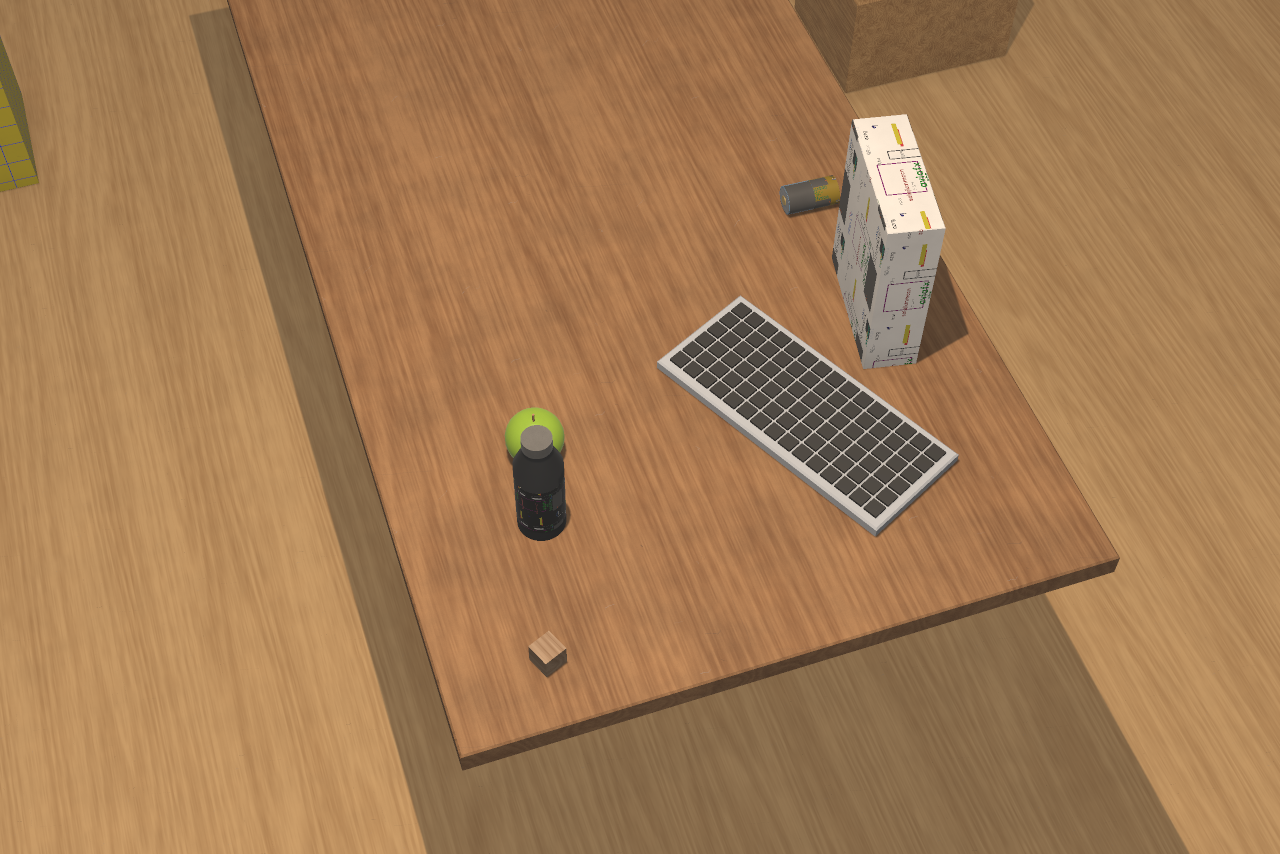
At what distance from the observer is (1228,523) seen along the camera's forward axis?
8.904 ft

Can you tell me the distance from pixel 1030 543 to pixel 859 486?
17.6 centimetres

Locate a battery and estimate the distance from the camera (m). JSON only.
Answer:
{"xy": [809, 194], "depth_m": 1.957}

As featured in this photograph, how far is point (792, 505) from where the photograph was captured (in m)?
1.742

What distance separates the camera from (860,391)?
71.30 inches

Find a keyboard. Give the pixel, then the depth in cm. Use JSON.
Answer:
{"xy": [808, 414], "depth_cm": 179.3}

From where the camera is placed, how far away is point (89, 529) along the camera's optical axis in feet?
8.816

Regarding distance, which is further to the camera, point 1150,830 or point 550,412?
point 1150,830

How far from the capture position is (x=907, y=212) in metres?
1.693

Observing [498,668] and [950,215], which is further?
[950,215]

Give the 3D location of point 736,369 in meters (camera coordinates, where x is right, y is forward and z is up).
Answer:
(0.101, 1.823, 0.060)

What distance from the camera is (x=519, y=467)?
5.368 ft

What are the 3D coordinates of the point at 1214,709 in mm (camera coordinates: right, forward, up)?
(832, 2522, -409)

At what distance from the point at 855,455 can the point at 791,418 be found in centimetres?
7.8

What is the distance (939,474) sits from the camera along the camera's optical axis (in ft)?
5.764

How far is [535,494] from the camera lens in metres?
1.649

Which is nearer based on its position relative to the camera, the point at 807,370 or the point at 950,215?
the point at 807,370

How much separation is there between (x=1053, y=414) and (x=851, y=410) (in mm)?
1140

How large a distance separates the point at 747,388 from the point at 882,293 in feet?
0.567
